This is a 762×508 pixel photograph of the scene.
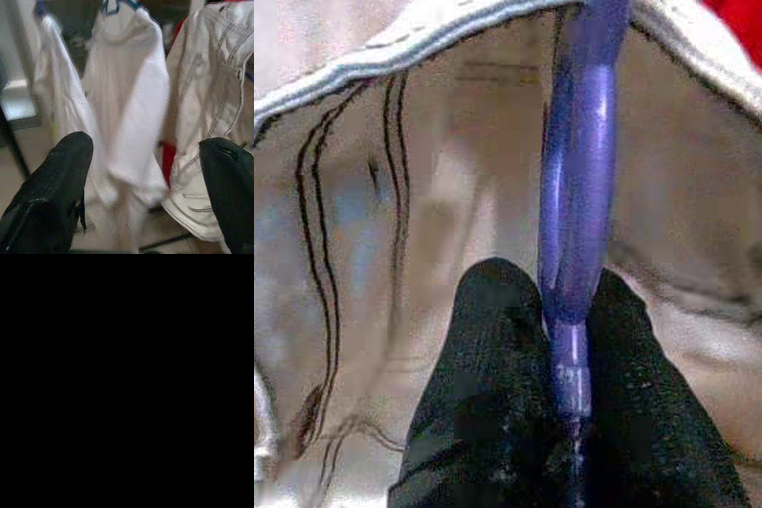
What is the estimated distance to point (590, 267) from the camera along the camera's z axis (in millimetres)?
68

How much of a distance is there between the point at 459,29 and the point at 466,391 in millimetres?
43

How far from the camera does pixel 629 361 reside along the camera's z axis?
6.9 centimetres

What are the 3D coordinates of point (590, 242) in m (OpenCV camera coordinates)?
(0.010, -0.001, 0.066)

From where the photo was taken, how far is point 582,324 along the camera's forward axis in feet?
0.24

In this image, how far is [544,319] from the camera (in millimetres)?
73

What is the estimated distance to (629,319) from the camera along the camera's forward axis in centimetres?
7.5

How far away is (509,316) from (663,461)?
24 millimetres

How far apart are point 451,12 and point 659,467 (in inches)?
2.24

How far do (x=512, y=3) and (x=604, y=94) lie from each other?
0.02 m

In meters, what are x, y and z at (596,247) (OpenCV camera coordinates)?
(0.010, -0.001, 0.066)

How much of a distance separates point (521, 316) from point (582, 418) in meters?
0.01

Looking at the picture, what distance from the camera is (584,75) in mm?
61

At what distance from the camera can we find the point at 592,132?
6.2cm

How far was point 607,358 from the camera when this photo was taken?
0.07 metres

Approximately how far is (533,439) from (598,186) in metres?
0.03

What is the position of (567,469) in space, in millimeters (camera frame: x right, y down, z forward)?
(7, 24, 63)

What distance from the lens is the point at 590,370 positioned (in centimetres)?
6.9
